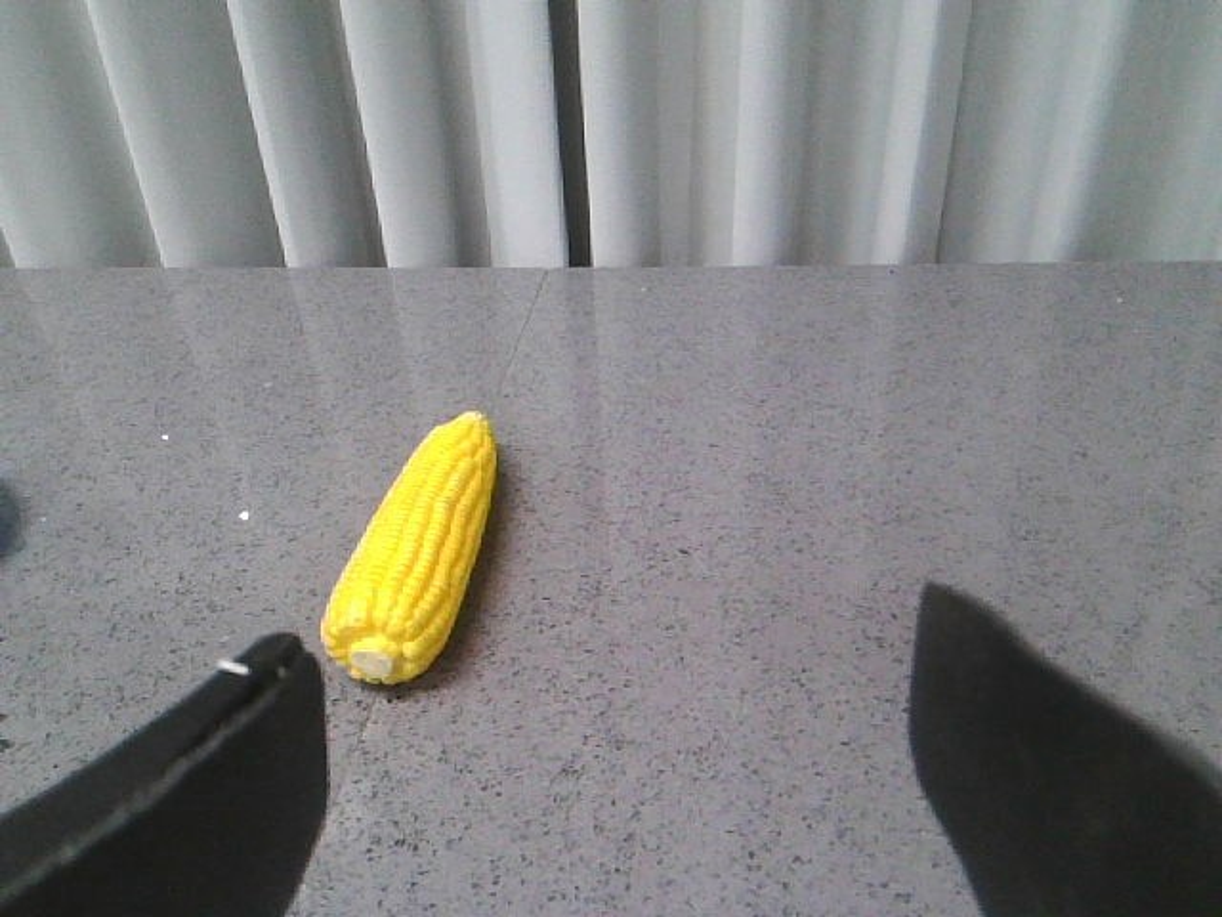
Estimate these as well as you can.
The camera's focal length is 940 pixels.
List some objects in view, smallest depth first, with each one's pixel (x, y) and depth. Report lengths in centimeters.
yellow corn cob: [394, 606], 36.9 cm
white curtain: [134, 132], 74.3 cm

